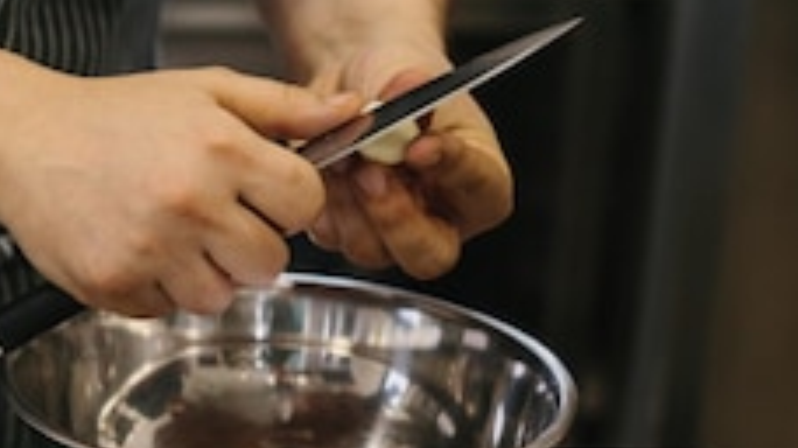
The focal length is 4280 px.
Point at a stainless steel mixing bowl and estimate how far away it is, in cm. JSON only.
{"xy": [295, 442], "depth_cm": 188.8}
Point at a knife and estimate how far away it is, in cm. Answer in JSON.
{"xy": [316, 152], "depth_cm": 178.3}
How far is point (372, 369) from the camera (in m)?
1.909
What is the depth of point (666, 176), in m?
2.778
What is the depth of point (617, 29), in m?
2.896
